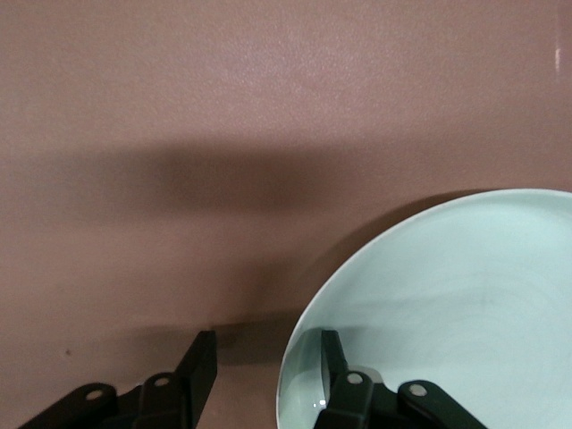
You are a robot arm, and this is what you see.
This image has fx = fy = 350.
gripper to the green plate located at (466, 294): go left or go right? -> It's right for the green plate located at (466, 294).
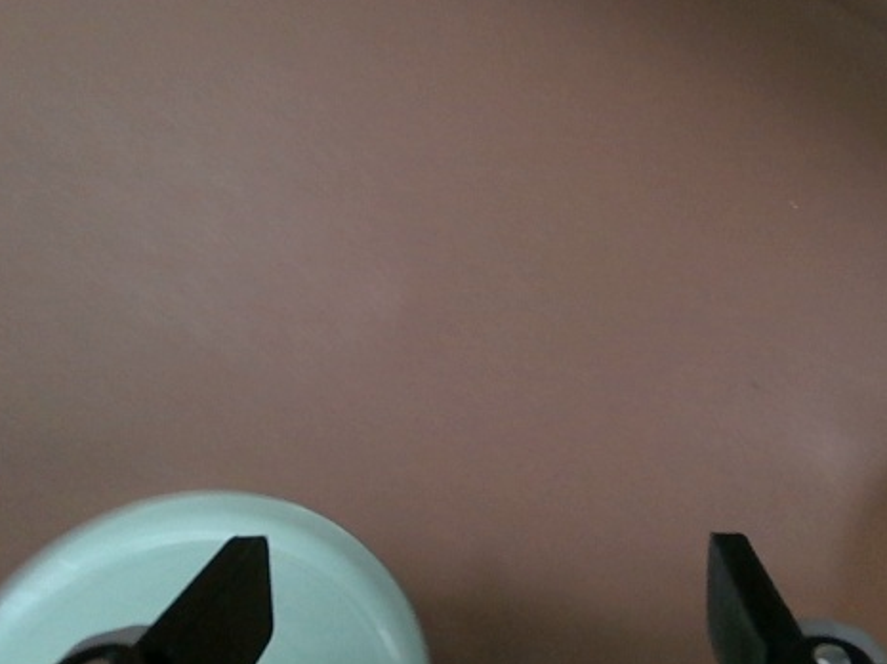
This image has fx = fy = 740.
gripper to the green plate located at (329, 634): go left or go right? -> It's left for the green plate located at (329, 634).
